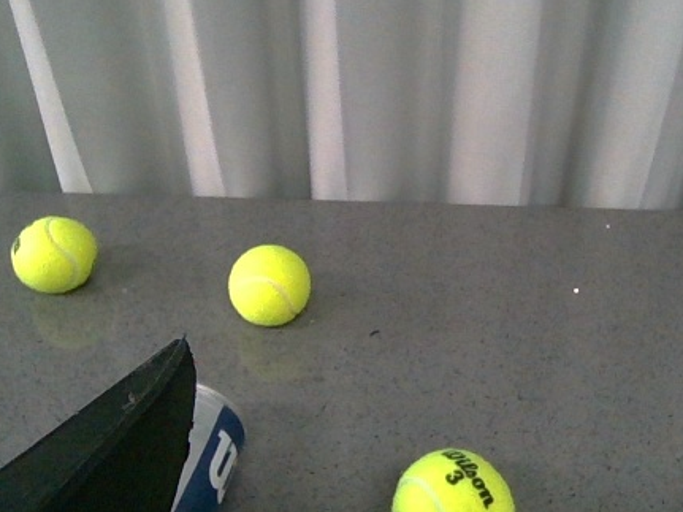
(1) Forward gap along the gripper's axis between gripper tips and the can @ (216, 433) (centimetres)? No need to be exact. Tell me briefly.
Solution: Estimated 18 cm.
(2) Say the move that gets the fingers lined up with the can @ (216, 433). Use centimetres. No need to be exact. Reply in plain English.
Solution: Needs 11 cm left and 22 cm down to point at the can @ (216, 433).
